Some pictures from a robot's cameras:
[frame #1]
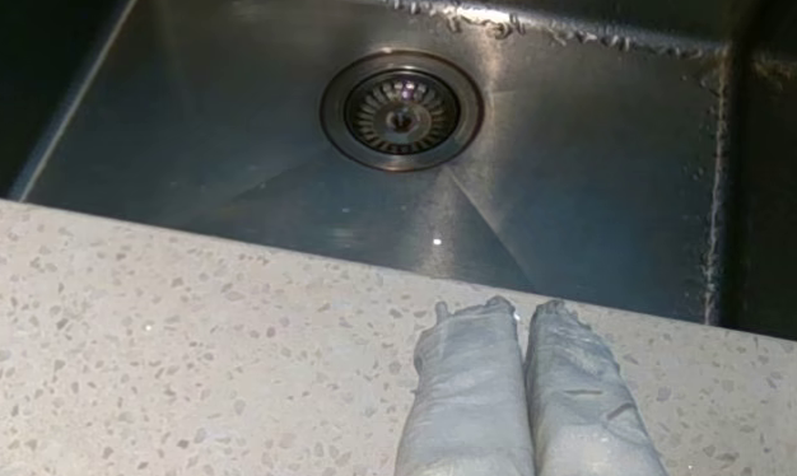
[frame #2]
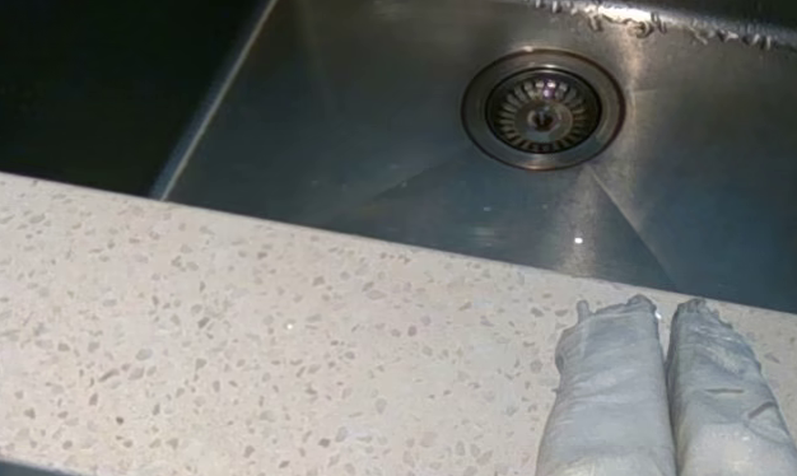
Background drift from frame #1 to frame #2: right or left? Right
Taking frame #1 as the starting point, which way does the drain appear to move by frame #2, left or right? Right
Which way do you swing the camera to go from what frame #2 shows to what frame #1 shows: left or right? Right
